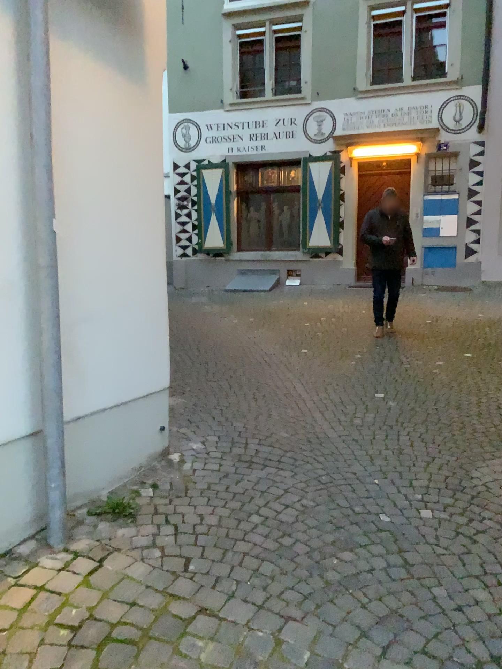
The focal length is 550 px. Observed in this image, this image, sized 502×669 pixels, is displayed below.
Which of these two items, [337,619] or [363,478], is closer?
[337,619]

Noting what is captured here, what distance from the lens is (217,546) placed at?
2227 mm

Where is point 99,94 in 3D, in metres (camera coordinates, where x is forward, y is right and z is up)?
(2.45, -0.67, 1.03)

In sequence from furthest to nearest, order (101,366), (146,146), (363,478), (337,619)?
(363,478) > (146,146) > (101,366) > (337,619)

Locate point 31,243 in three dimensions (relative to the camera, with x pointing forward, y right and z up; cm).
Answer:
(213, -84, 32)

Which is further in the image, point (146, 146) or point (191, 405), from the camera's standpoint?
point (191, 405)

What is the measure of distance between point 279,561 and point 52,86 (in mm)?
2059

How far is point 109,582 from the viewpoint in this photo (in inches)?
77.1

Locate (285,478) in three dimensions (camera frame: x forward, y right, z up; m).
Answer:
(2.93, 0.18, -0.80)

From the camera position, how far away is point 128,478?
2.76 meters

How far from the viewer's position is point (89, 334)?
8.18 ft

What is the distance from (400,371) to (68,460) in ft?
10.8

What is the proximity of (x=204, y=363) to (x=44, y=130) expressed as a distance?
3.14 metres

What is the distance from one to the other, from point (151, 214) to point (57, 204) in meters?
0.63

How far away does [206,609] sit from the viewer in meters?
1.86

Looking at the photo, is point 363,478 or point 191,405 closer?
point 363,478

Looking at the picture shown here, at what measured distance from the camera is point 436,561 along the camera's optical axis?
87.8 inches

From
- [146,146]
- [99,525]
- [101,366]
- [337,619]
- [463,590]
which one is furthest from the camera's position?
[146,146]

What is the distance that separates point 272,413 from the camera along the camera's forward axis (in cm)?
392

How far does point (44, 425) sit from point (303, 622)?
1.17 meters

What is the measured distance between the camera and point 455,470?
3.04 m

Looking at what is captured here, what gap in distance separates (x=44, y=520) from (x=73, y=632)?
552 millimetres

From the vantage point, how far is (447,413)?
12.8ft
